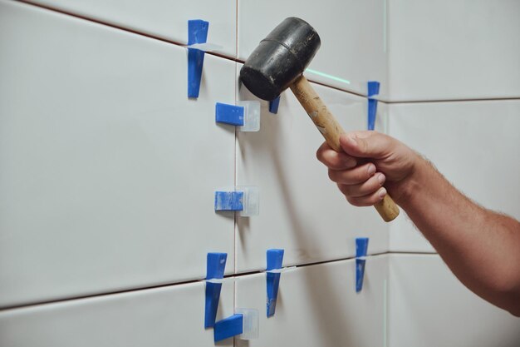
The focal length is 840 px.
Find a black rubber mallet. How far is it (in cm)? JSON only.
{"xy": [288, 73], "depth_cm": 109.7}
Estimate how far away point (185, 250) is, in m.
1.088
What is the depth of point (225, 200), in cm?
114.0
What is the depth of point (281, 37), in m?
1.104
